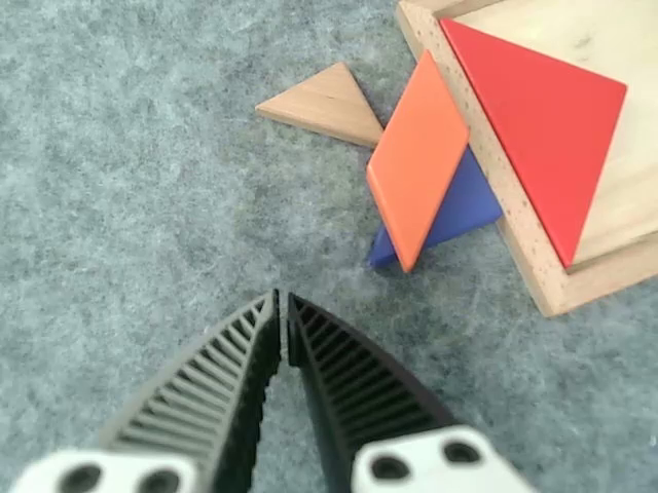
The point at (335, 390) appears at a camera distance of 91 mm.
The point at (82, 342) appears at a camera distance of 134 mm.
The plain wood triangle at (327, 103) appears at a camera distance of 143 mm.
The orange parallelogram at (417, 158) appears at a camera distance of 124 mm.
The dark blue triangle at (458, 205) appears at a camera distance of 134 mm.
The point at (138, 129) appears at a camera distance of 146 mm.
